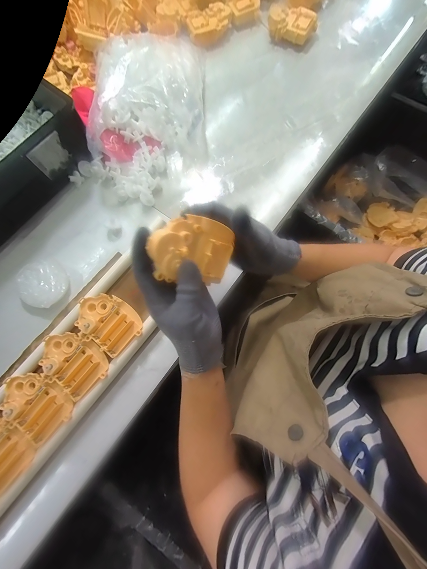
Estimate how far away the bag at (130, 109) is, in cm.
42.0
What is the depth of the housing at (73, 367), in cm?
32.5
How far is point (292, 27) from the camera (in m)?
0.475
